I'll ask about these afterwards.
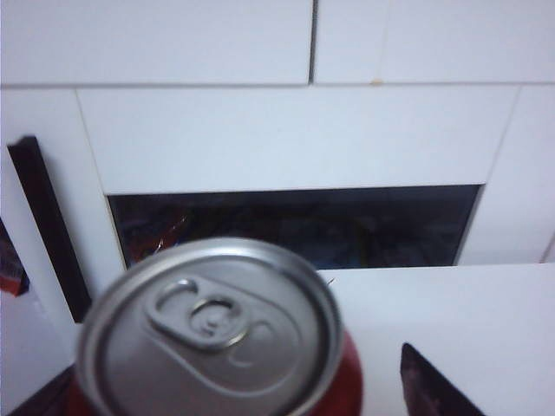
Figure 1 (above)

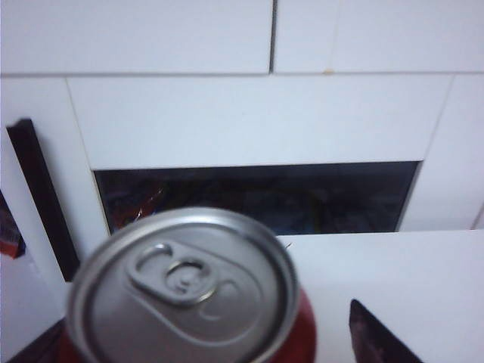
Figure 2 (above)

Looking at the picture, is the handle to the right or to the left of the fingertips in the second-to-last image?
left
